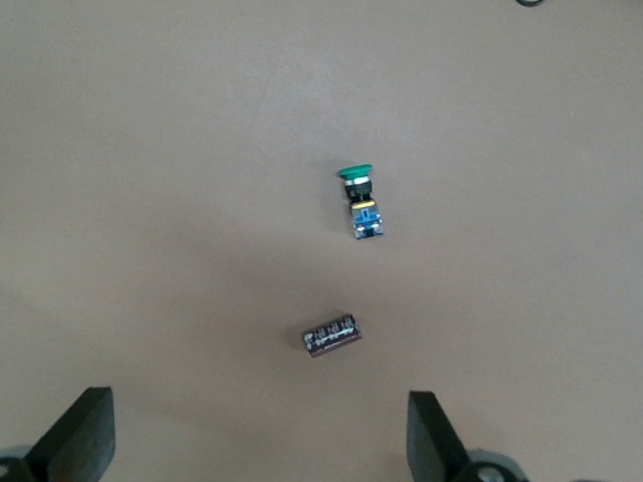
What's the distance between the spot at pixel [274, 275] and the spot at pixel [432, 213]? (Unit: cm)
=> 19.6 cm
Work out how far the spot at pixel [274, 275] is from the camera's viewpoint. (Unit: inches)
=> 23.1 in
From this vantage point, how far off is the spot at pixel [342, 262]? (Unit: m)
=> 0.587 m
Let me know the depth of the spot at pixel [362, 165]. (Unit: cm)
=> 57.1 cm
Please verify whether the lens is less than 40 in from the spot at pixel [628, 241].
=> yep
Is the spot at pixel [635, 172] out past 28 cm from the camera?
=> yep
